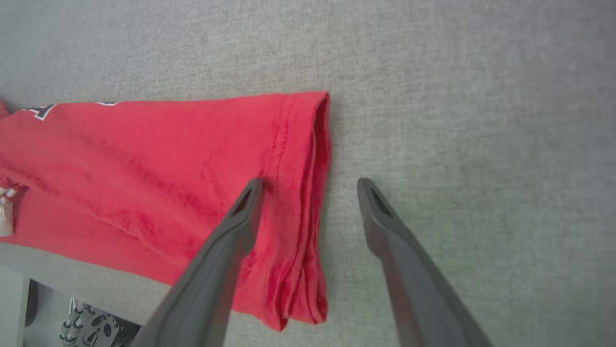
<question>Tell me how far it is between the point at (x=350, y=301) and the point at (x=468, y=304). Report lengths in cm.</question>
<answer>around 5.1 centimetres</answer>
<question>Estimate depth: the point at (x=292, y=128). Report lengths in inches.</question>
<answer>around 4.2 inches</answer>
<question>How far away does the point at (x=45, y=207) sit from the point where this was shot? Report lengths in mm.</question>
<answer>around 191 millimetres</answer>
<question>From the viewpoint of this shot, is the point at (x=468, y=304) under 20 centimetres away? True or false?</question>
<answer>true</answer>
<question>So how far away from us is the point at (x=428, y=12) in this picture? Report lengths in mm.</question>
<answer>around 111 millimetres</answer>
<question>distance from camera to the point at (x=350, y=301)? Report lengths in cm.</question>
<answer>around 11.3 centimetres</answer>
